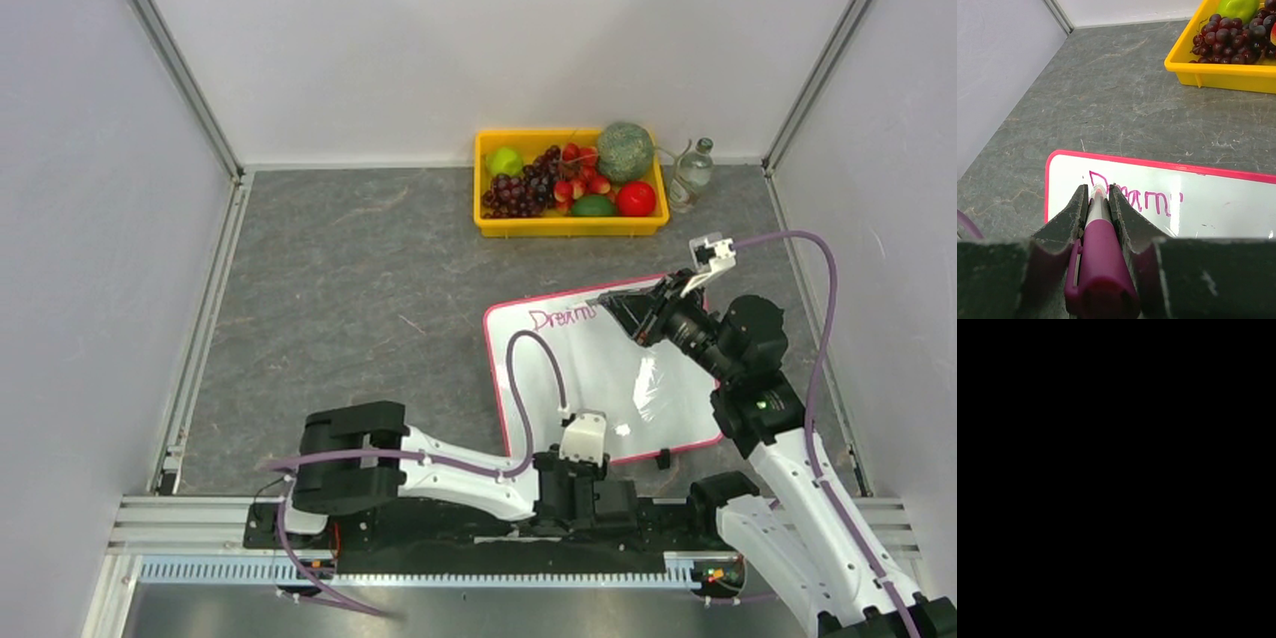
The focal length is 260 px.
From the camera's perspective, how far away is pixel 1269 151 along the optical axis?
0.38m

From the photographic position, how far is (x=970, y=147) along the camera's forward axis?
2.604ft

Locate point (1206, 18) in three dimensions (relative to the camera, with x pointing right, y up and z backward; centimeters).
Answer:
(17.5, 27.5, -51.2)

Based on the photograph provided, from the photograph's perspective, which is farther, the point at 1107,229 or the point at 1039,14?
the point at 1039,14

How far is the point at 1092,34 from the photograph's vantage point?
0.79 m

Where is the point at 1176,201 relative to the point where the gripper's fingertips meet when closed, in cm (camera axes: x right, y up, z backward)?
(6.2, -1.7, -7.8)

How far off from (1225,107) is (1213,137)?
0.06 metres

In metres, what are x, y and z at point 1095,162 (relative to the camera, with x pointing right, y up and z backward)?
(-0.022, -0.003, -0.276)

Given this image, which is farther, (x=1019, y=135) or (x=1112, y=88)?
(x=1019, y=135)

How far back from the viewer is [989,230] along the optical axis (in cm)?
55.8

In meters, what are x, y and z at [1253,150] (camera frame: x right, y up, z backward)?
(0.199, 0.012, -0.387)

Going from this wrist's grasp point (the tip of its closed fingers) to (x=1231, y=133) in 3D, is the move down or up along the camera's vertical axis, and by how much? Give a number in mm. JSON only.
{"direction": "up", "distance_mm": 60}

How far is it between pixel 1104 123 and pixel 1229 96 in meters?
0.25

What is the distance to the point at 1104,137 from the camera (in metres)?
0.54

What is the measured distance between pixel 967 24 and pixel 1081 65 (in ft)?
1.11

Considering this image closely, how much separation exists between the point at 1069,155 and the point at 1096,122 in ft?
0.95

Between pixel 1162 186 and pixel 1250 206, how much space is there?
70mm

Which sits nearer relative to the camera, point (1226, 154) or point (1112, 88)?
point (1226, 154)

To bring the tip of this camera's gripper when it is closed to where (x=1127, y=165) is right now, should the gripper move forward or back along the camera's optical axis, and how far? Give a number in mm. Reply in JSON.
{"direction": "forward", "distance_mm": 105}

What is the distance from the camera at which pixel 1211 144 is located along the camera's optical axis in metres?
0.42

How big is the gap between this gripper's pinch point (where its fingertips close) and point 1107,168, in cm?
11.9

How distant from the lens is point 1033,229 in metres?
0.50

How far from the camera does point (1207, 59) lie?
487mm

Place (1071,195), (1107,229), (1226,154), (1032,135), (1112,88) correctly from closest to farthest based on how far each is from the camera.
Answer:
(1107,229) < (1071,195) < (1226,154) < (1112,88) < (1032,135)

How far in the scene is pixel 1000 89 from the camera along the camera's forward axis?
2.671ft

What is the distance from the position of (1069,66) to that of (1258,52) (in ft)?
1.65

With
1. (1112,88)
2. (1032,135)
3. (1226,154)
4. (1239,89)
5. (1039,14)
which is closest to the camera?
(1226,154)
